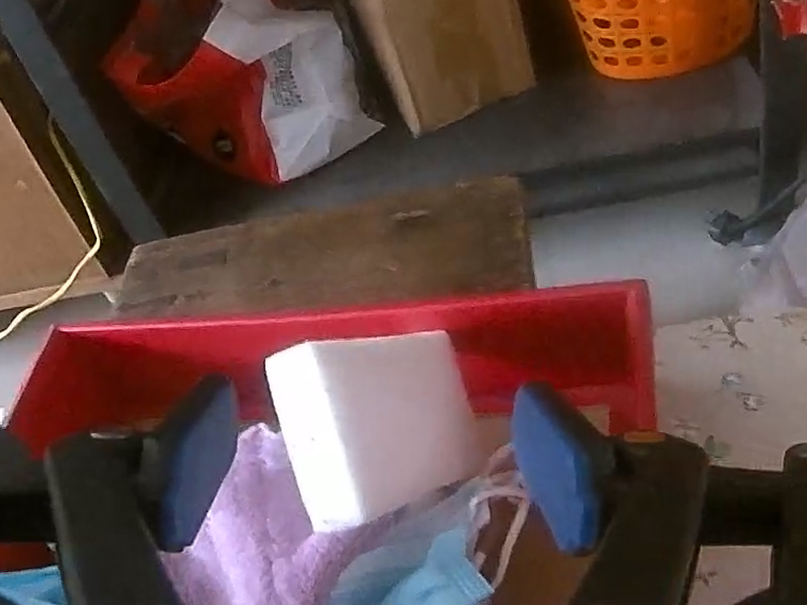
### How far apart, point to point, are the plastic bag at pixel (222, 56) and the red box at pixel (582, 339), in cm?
41 centimeters

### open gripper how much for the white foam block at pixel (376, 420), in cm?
6 centimeters

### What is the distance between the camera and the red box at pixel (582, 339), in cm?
31 centimeters

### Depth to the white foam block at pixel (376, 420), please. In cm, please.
25 centimeters

